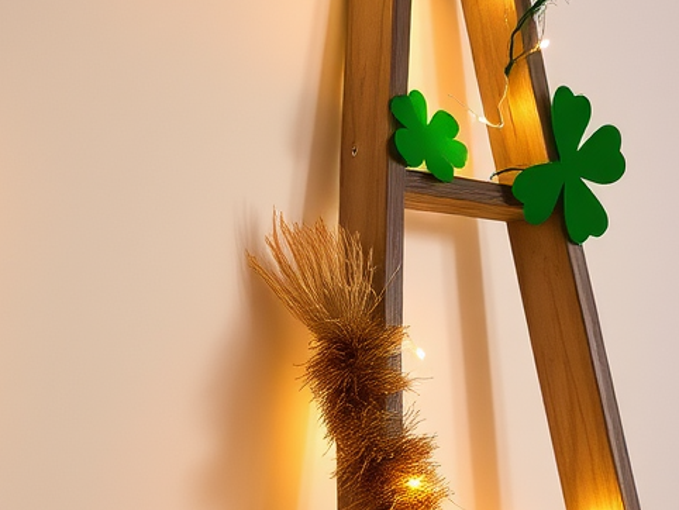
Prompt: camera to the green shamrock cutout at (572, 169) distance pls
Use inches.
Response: 59.4 in

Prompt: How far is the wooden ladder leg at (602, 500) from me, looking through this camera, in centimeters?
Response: 148.8 cm

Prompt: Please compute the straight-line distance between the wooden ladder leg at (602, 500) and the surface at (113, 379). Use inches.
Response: 16.0 in

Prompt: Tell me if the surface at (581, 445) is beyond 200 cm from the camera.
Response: nope

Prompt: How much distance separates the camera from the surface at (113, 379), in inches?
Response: 53.2 in

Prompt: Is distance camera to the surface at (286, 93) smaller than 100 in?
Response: yep

